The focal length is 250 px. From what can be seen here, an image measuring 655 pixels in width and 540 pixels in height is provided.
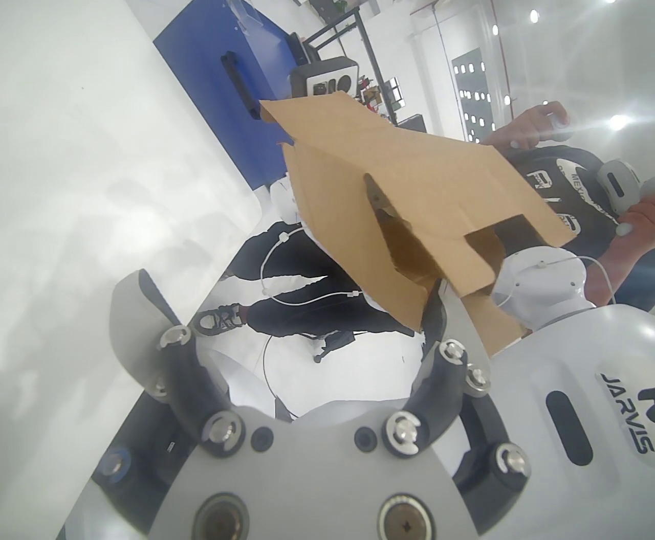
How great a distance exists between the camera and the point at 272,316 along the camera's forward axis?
0.93 meters

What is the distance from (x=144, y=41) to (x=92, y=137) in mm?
290

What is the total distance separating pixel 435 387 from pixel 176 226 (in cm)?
43.5

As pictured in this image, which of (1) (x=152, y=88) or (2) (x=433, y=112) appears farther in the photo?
(2) (x=433, y=112)

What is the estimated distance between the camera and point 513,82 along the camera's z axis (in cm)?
510.3

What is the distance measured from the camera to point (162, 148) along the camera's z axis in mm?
415

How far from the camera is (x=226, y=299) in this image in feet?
4.29

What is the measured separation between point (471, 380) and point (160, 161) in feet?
1.66

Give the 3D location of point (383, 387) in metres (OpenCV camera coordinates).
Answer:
(0.812, 1.467, 3.011)

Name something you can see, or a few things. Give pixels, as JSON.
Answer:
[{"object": "carton", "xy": [409, 195]}]

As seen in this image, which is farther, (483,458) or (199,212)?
(199,212)

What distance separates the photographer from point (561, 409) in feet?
0.75

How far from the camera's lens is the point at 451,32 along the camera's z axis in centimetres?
537.3

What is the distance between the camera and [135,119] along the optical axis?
1.247 ft

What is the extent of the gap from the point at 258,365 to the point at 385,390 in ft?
7.28

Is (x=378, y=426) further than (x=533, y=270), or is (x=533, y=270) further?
(x=533, y=270)

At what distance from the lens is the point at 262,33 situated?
2.119 ft

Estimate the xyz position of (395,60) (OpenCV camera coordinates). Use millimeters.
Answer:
(1946, -5292, 5917)
